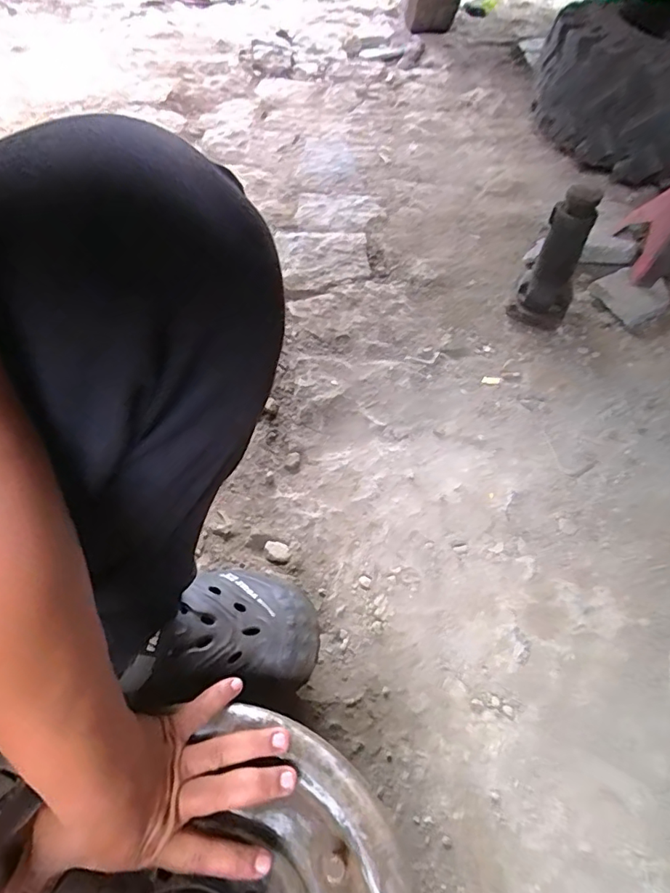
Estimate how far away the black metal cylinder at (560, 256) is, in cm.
76.3
